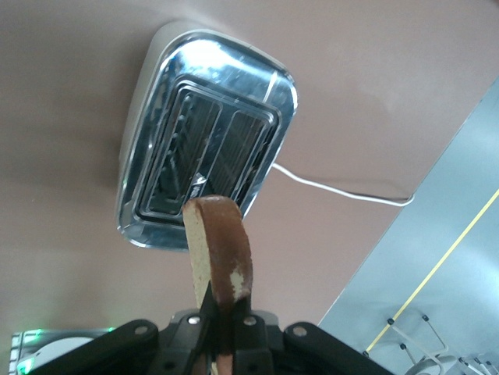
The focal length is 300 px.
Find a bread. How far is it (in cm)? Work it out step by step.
Location: (217, 238)
Opposite edges: (210, 195), (229, 314)
Size in pixels = √((229 − 210)² + (314 − 195)²) = 121 px
Physical size ≈ 5.5 cm
Distance from the camera = focal length × physical size / size in pixels = 300 × 5.5 / 121 = 13.6 cm
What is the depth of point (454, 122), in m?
0.674
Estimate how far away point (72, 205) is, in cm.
49.1
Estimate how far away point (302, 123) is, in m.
0.555
